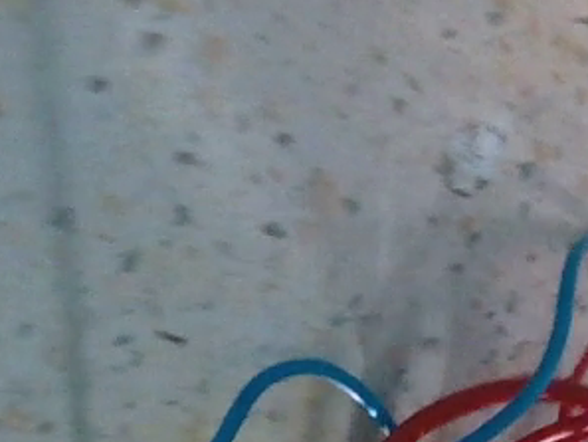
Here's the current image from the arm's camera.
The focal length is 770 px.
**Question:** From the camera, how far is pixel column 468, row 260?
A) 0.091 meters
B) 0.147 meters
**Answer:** A

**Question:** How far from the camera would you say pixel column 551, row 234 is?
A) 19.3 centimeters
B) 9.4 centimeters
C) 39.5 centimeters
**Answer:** B

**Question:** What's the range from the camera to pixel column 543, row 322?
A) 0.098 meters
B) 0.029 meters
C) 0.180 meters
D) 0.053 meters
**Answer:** A

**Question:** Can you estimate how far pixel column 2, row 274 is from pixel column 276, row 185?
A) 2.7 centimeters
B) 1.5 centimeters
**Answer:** A

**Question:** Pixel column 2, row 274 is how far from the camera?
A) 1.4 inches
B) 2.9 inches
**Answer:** B

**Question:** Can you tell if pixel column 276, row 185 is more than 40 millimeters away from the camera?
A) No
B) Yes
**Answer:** B

